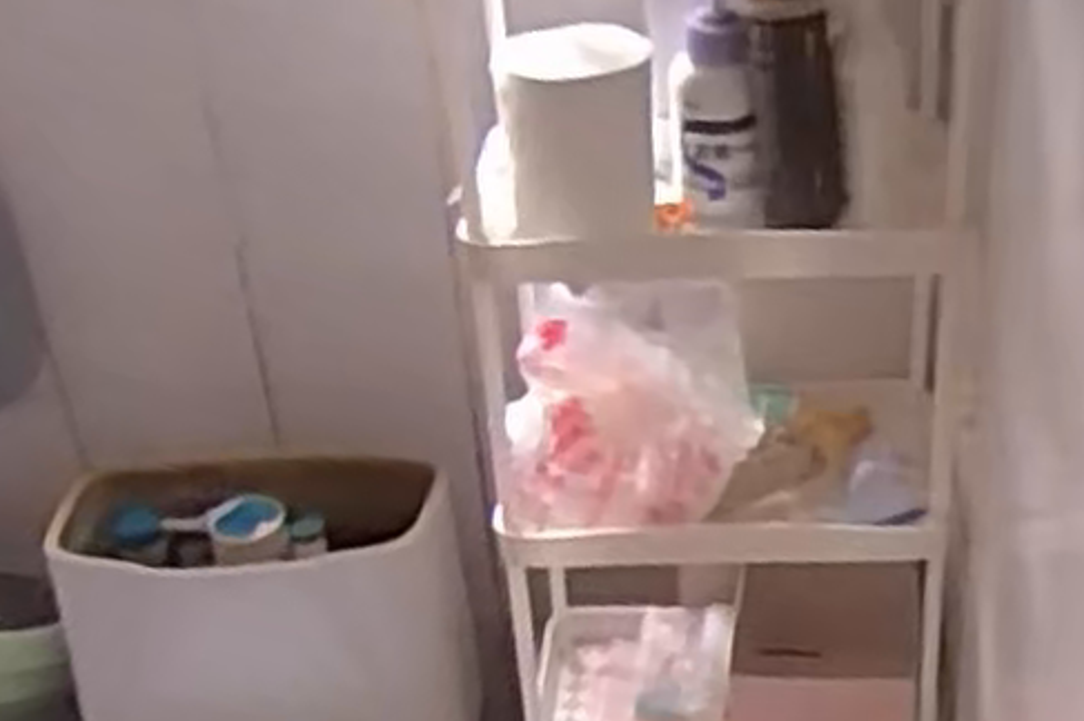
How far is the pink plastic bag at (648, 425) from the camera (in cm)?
116.4
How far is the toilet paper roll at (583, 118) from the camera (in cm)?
104.3
